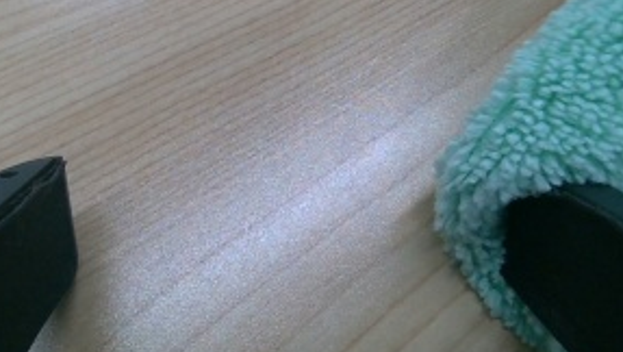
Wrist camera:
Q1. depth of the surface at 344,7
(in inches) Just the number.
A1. 5.2

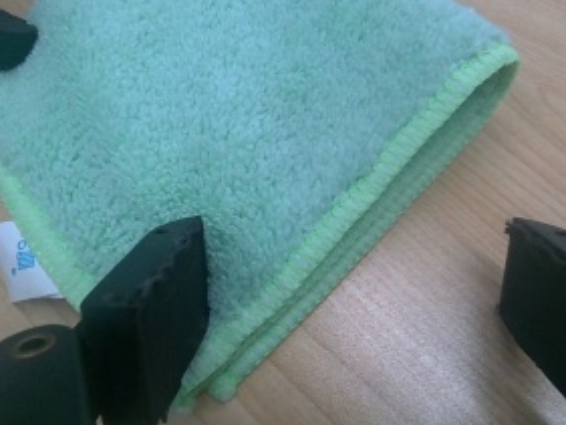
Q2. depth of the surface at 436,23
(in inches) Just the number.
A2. 3.7

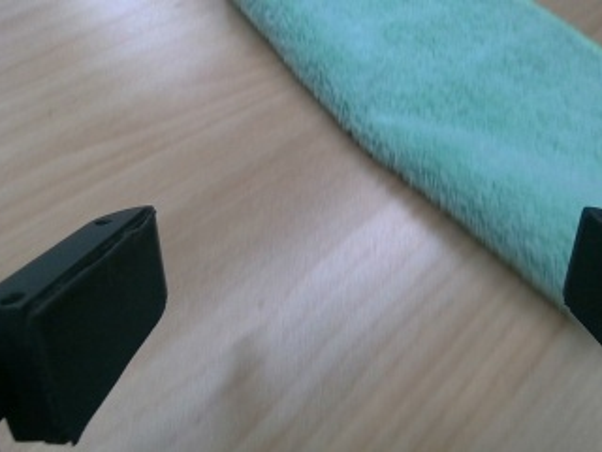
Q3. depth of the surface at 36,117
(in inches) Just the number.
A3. 7.6

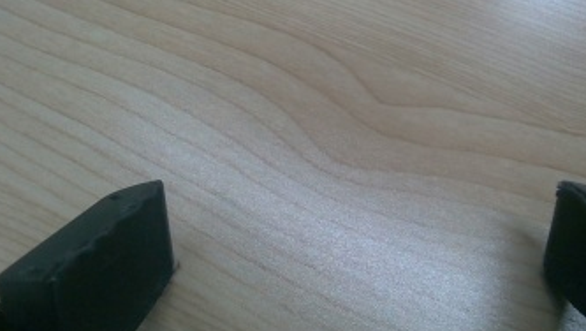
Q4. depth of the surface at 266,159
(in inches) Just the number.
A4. 4.4

